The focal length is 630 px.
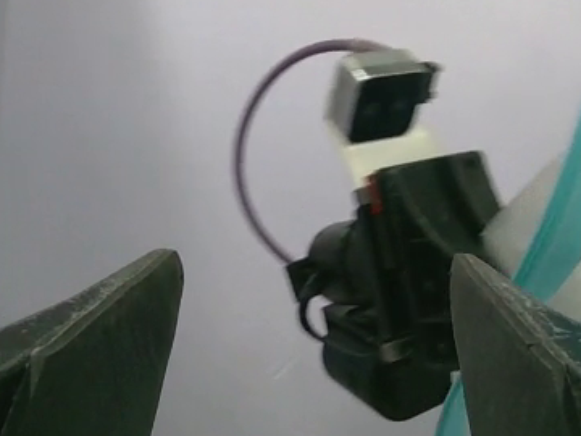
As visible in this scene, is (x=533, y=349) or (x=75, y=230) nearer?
(x=533, y=349)

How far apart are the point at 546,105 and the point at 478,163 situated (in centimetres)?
52.8

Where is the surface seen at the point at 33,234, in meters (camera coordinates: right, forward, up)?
(-0.375, 0.952, -0.024)

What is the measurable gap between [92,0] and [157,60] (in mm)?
129

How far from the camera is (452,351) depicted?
297 millimetres

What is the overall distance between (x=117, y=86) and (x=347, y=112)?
2.180 feet

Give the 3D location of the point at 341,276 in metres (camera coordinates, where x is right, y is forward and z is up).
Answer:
(0.031, 0.377, -0.035)

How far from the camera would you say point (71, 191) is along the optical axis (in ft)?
3.056

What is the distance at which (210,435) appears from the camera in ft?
2.979

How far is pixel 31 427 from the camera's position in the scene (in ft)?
0.305

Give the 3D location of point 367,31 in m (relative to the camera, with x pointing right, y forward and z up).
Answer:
(0.101, 0.819, 0.246)

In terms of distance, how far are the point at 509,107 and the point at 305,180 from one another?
281 mm

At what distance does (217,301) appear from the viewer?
892mm

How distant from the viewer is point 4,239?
3.166 ft

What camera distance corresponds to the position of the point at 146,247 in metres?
0.911

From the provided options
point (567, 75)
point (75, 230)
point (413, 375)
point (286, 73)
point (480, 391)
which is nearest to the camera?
point (480, 391)

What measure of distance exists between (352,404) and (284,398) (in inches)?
3.69

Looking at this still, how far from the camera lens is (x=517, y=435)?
0.325 ft

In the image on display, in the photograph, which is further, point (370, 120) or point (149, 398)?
point (370, 120)

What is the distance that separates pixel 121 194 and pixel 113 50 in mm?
202

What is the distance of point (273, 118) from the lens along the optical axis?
0.851 m

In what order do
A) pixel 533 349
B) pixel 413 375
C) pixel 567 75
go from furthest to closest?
pixel 567 75 → pixel 413 375 → pixel 533 349

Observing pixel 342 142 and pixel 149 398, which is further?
pixel 342 142
